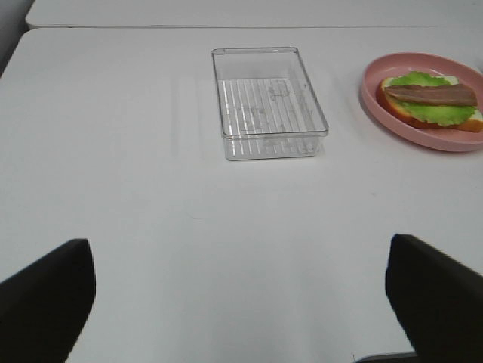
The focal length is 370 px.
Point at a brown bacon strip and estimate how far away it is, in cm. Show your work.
Position in the image: (448, 94)
Opposite edges: (389, 94), (475, 94)
Apparent size = 475 - 389 = 86 px
Real size ≈ 12.7 cm
Distance from the camera = focal length * real size / apparent size = 370 * 12.7 / 86 = 54.6 cm
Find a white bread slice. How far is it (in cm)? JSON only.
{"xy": [473, 125], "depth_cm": 52.5}
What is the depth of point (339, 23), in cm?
72.7
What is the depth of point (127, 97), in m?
0.55
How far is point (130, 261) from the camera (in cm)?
38.1
